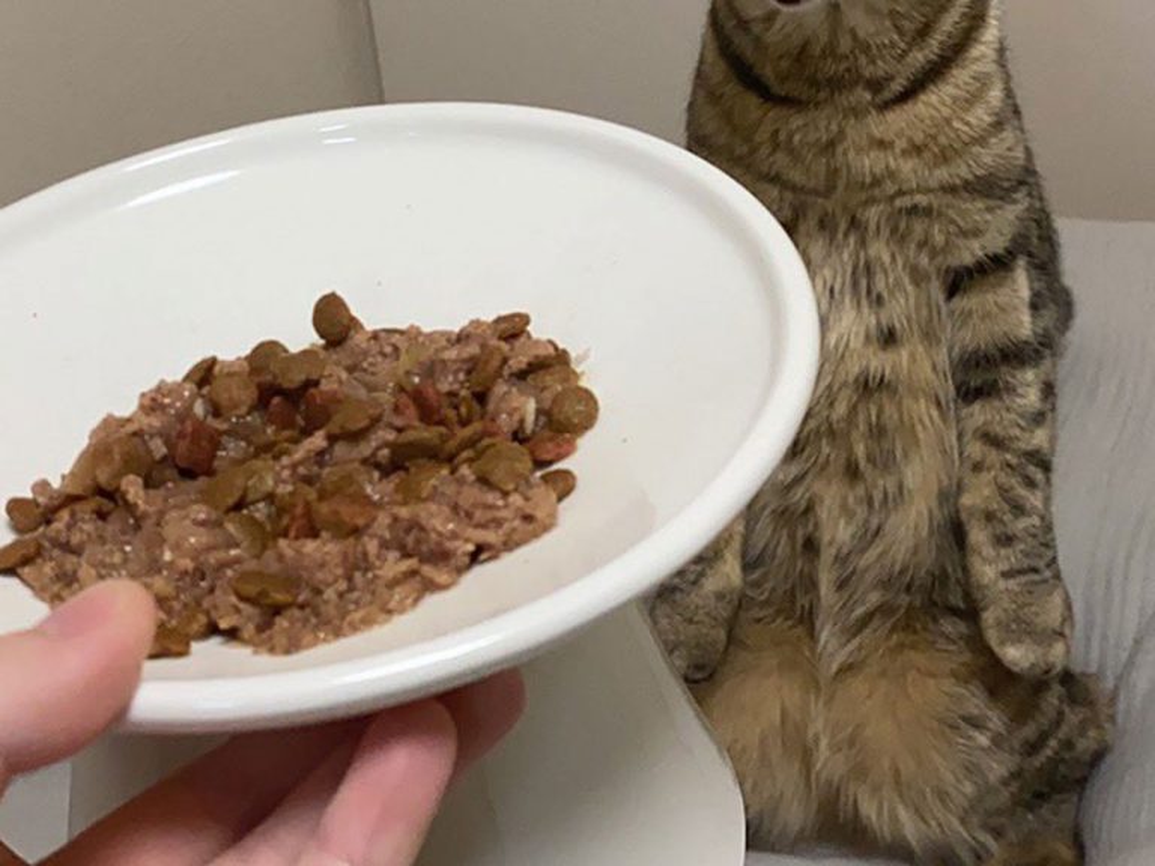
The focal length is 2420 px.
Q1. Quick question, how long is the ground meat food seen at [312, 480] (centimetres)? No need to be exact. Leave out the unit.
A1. 9

